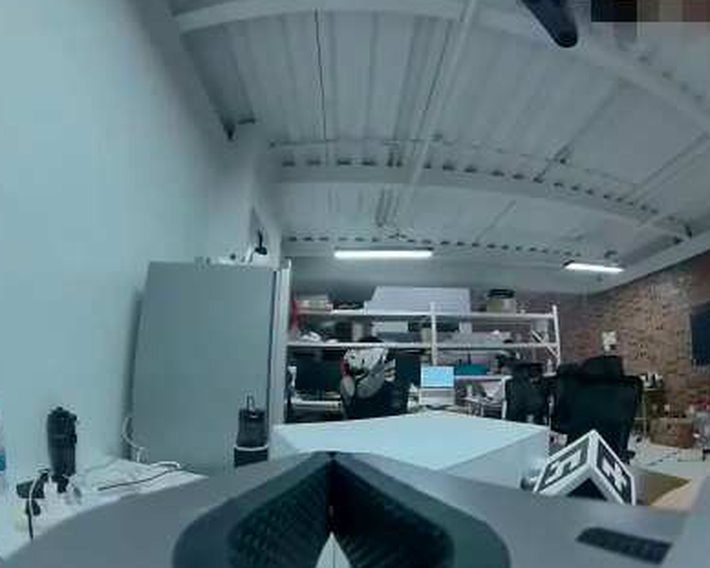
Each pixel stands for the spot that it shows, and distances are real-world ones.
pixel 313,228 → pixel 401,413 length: 2.68 metres
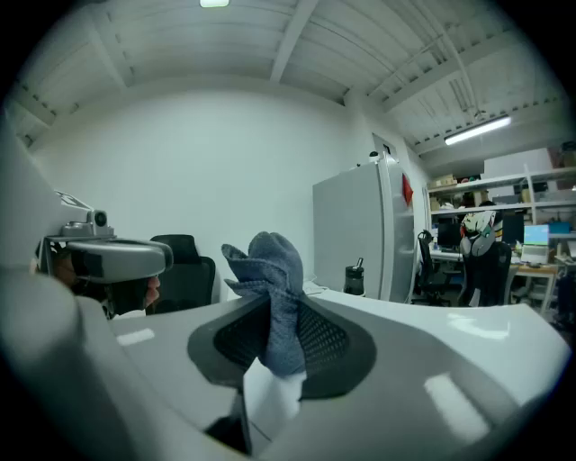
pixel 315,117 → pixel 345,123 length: 0.41 metres
